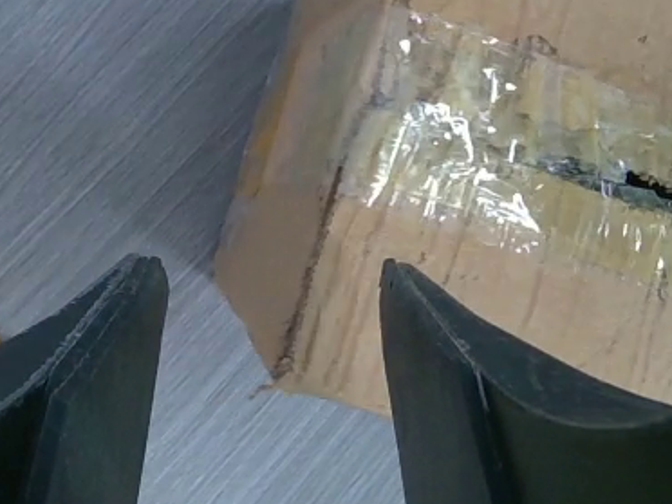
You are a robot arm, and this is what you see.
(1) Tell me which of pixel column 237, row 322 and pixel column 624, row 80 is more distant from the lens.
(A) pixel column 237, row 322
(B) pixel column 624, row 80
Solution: (A) pixel column 237, row 322
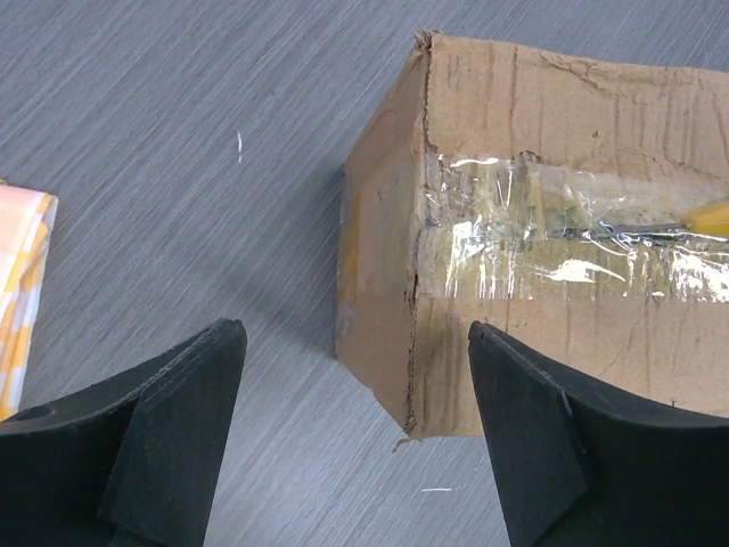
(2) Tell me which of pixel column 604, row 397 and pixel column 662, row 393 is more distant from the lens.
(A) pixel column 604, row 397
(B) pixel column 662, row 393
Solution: (B) pixel column 662, row 393
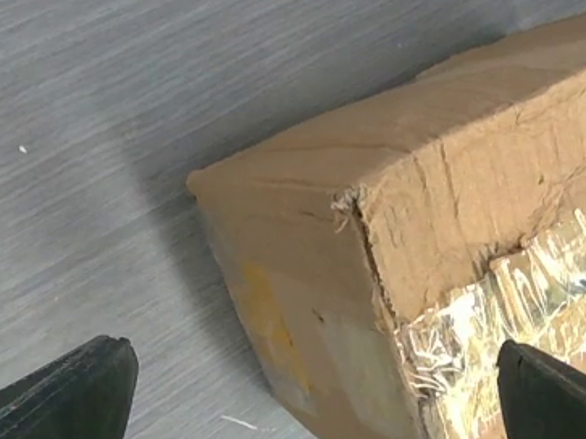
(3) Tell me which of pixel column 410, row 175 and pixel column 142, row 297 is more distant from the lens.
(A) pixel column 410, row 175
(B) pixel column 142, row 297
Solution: (B) pixel column 142, row 297
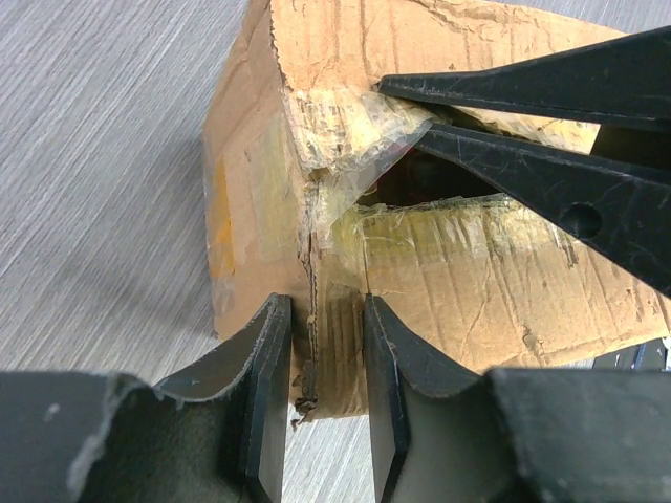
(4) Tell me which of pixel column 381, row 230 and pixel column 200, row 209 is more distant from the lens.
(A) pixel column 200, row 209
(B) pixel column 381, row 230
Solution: (A) pixel column 200, row 209
